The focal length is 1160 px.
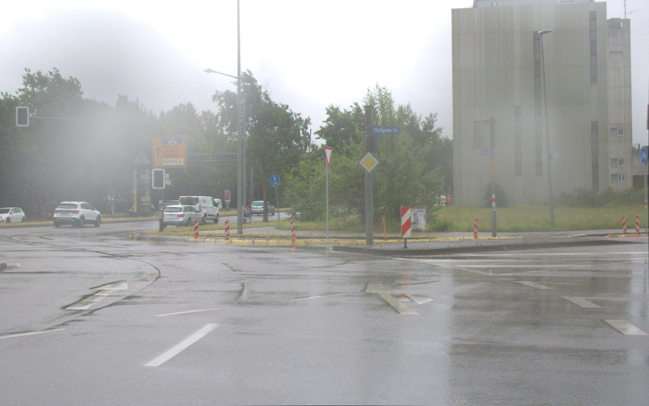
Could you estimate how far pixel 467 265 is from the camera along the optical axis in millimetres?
27926

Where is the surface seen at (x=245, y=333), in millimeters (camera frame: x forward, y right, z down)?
(11597, -770, 1340)

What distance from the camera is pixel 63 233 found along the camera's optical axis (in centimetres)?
7048

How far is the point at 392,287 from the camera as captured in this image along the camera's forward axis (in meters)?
28.2

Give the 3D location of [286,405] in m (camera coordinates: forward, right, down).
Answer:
(7.79, -0.24, 1.38)

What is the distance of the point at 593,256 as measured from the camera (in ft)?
90.4

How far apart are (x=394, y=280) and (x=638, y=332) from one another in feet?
53.4

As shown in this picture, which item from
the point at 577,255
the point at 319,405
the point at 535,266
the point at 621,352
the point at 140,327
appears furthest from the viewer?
the point at 577,255

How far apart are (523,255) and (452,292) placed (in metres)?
1.95

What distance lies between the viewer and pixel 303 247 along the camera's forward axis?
37.5 metres

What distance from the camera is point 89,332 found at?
11.5 metres

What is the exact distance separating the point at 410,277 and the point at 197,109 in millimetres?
29388

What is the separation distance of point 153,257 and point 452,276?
29638mm

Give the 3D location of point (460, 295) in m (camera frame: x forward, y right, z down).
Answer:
(28.16, 3.35, 2.34)

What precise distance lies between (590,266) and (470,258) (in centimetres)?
497

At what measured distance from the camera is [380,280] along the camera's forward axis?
28276 millimetres

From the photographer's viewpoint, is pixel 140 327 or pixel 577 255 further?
pixel 577 255

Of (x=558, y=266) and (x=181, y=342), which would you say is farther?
(x=558, y=266)

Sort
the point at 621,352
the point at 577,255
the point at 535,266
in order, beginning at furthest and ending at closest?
the point at 577,255, the point at 535,266, the point at 621,352

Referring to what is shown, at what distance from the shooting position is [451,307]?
28.0m

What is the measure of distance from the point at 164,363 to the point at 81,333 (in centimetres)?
231

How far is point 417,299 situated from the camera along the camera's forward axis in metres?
28.4

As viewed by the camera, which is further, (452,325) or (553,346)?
(452,325)
